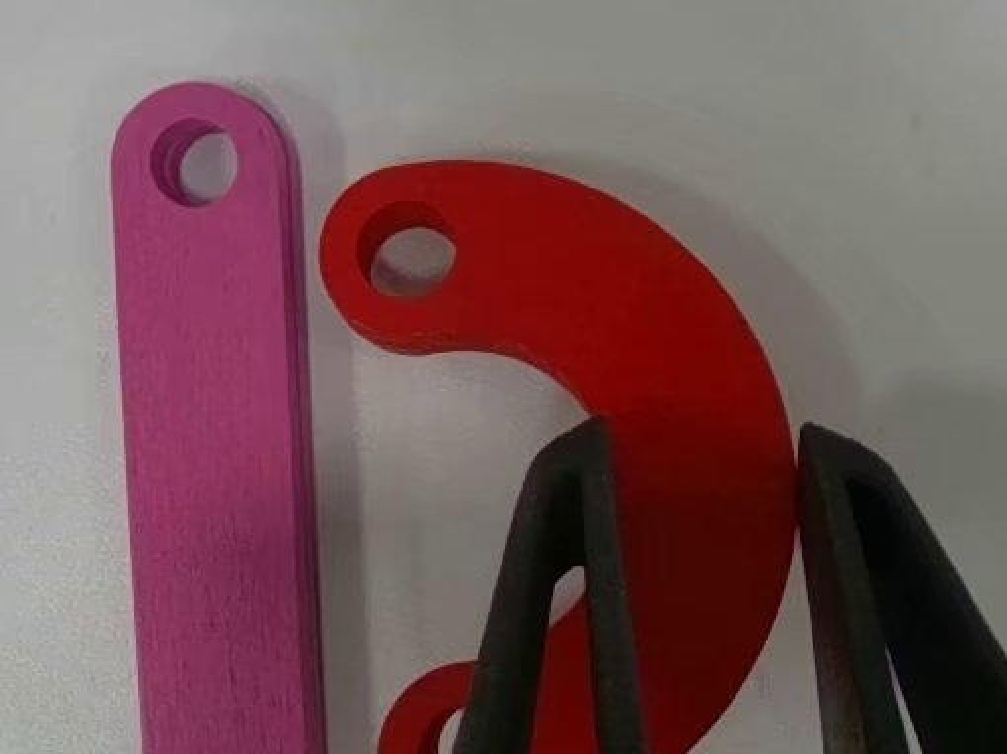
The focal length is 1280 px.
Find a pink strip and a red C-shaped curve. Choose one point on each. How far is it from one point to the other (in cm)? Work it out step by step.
Pink strip: pixel (220, 614), depth ~ 13.7 cm
Red C-shaped curve: pixel (634, 308), depth ~ 12.4 cm
Gap in the image plane ~ 5.4 cm
Depth gap = 13.7 - 12.4 = 1.3 cm
Distance = sqrt(gap in the image plane**2 + depth gap**2) = sqrt(5.4**2 + 1.3**2) = 5.6 cm
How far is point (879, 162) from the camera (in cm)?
14.1
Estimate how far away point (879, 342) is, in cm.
14.2
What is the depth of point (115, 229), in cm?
13.5
